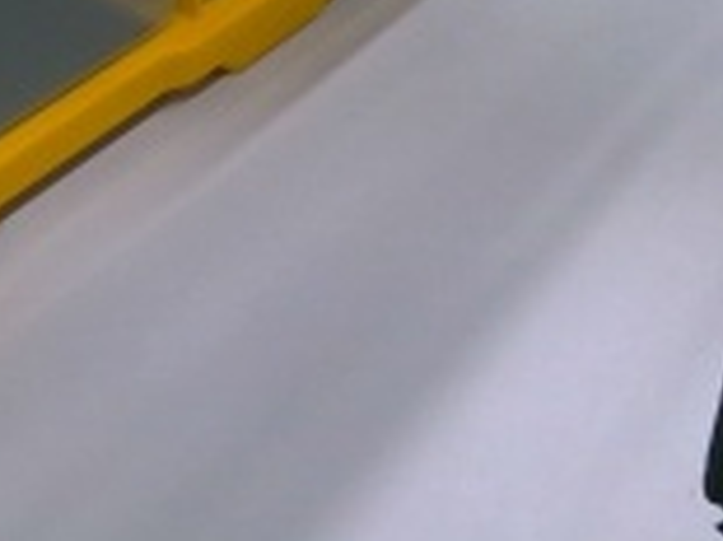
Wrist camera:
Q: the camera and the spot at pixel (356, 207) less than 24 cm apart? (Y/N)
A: N
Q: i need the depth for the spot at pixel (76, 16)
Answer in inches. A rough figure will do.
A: 12 in
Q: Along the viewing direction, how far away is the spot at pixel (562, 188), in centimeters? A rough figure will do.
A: 33 cm
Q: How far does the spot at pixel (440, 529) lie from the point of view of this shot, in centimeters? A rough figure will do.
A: 24 cm
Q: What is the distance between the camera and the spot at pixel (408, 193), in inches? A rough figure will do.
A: 13 in
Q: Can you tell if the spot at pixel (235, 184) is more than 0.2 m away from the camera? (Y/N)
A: Y
